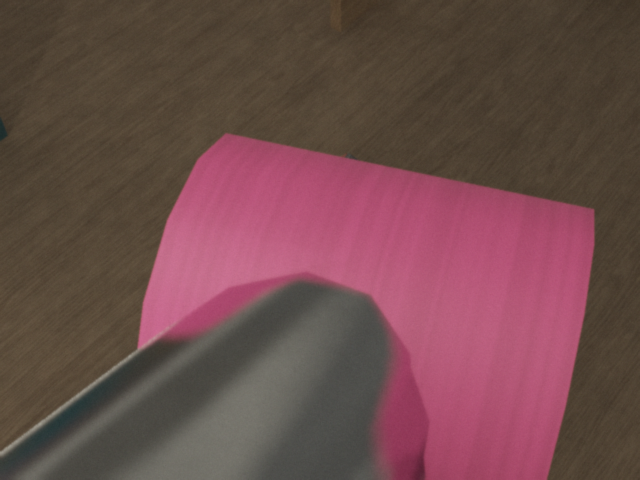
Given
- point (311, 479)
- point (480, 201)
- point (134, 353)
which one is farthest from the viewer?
point (480, 201)

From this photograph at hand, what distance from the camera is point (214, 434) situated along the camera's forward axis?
0.202 metres

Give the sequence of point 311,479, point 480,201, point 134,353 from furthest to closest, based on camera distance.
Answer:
point 480,201 > point 134,353 > point 311,479

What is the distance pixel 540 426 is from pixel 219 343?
8.6 centimetres

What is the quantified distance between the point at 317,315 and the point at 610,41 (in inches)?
86.02

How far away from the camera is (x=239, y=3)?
7.716 ft

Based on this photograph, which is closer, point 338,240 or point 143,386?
point 143,386

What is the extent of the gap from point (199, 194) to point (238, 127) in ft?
6.010

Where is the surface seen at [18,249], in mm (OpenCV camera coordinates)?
(-607, 19, 1873)

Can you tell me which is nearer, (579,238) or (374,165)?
(579,238)

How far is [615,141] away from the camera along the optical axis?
2042mm

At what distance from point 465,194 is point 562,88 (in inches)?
77.56

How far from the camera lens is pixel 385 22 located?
2300 millimetres

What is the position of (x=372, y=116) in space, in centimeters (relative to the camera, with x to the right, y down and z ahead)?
(11.8, -27.9, 209.7)

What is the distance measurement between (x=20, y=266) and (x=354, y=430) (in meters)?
1.731

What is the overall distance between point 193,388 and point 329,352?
3.7 cm

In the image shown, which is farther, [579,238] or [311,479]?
[579,238]

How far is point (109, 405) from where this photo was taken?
0.209 meters

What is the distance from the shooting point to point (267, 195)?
269 millimetres

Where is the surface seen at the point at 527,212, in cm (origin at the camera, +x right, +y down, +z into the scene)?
(6.0, -0.8, 27.0)

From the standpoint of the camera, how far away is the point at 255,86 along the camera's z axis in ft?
7.093

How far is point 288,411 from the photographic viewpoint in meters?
0.215

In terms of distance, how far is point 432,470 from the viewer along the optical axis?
253mm
